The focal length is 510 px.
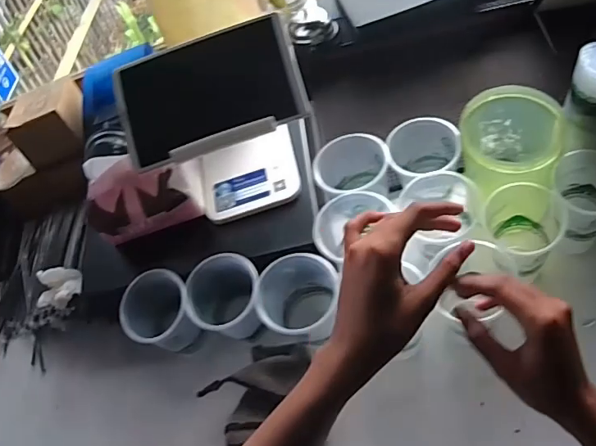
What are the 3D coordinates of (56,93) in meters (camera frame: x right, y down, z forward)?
(-0.390, -0.178, 0.711)

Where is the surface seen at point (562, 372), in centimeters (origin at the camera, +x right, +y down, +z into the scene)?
(17.6, 11.3, 31.0)

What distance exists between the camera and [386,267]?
347mm

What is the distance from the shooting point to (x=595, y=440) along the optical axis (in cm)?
31.6

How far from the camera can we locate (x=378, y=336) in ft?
1.13

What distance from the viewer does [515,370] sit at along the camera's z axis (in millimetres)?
326

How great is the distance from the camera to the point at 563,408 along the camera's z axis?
0.32 metres

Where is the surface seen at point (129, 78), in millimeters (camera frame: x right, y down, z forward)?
(-373, -285, 1006)

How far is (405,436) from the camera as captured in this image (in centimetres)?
50.8

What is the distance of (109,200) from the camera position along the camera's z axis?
587mm

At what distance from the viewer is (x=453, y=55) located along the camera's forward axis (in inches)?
28.97

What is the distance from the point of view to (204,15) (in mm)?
644

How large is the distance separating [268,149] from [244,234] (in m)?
0.12
